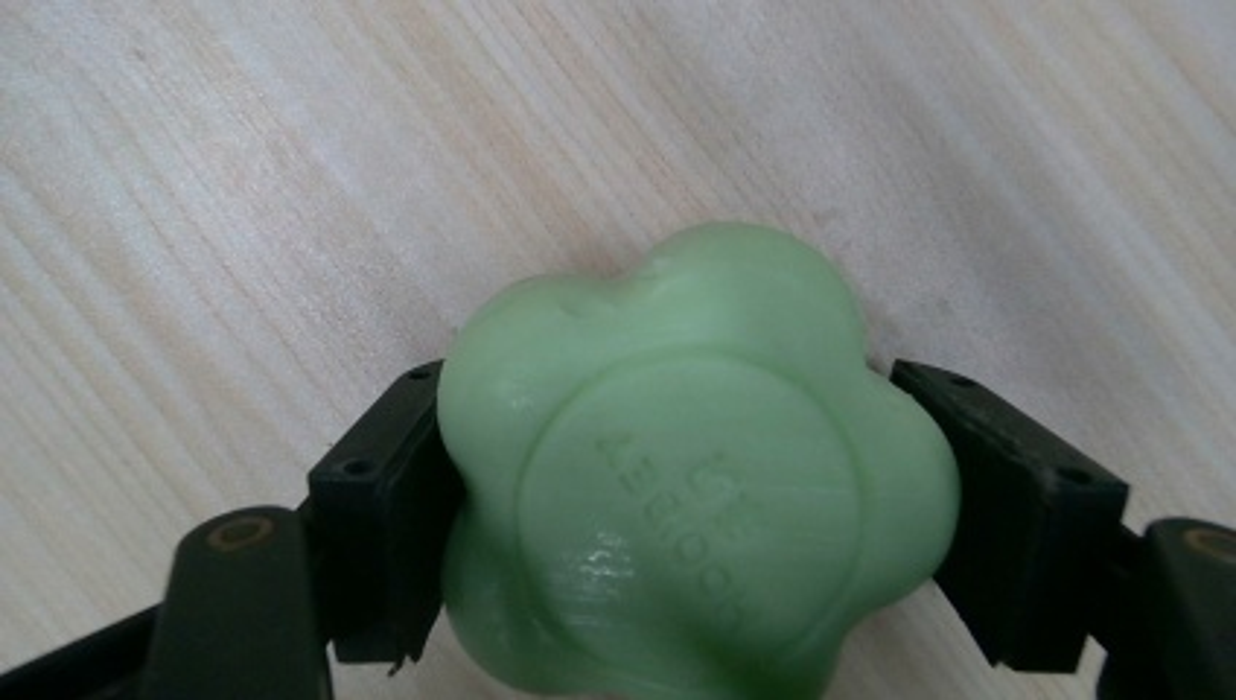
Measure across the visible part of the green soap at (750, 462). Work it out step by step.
Actual size: about 5.6 cm
Endpoints: (459, 462), (951, 462)
Size in pixels = 951 - 459 = 492 px
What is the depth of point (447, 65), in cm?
10.0
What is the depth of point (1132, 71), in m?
0.100
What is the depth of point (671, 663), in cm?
7.0
